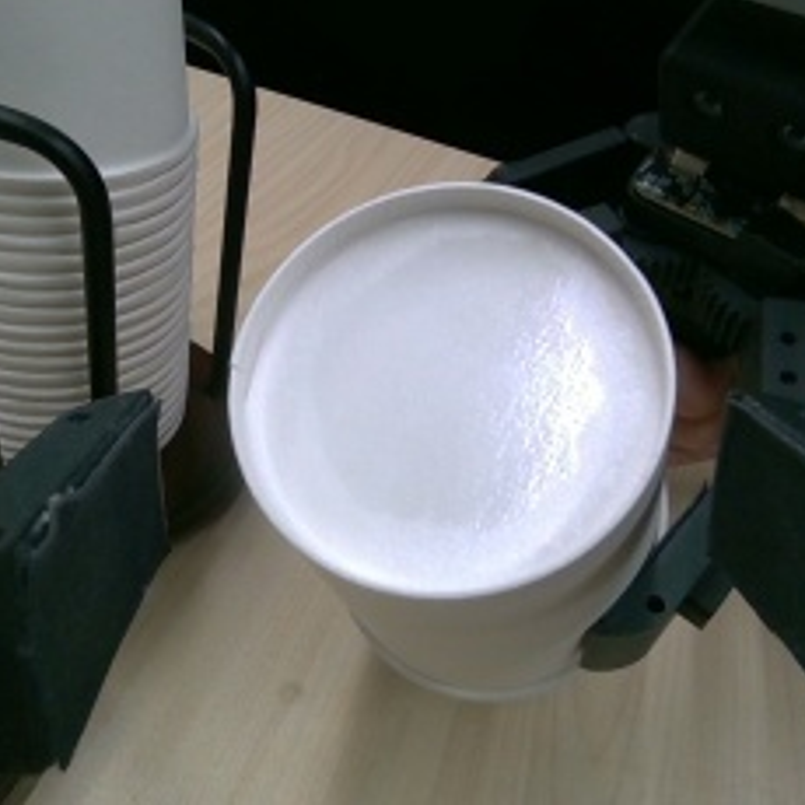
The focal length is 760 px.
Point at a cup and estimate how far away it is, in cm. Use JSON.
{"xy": [453, 376], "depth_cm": 9.5}
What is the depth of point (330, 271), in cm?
10.1
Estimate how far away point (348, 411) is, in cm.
9.7
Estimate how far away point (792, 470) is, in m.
0.08
